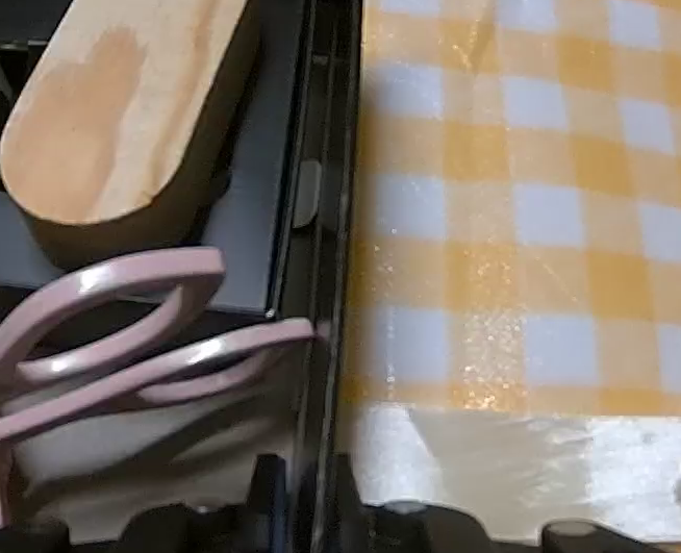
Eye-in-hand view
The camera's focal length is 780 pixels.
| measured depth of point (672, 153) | 232 mm |
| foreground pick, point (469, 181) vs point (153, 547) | point (153, 547) |
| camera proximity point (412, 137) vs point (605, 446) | point (605, 446) |
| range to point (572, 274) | 205 mm |
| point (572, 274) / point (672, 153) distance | 65 mm |
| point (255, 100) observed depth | 173 mm |
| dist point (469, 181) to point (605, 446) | 82 mm |
